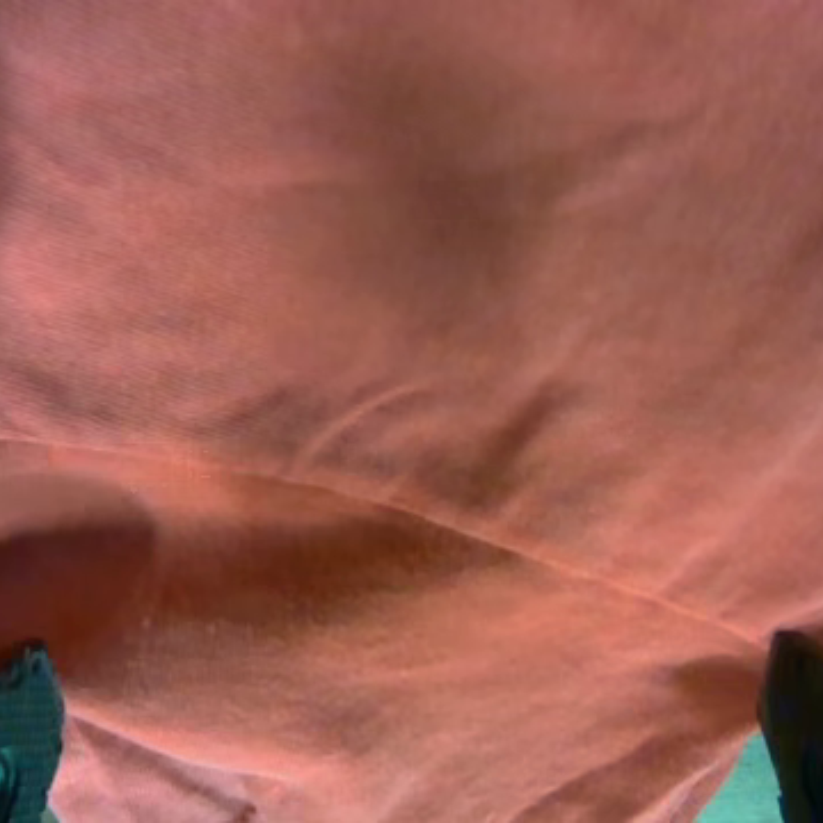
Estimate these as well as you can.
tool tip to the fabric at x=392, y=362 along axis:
4 centimeters.
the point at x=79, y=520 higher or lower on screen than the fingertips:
Higher.
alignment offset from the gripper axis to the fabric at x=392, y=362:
Left: 0 centimeters / up: 3 centimeters.
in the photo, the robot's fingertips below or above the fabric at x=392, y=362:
Below.
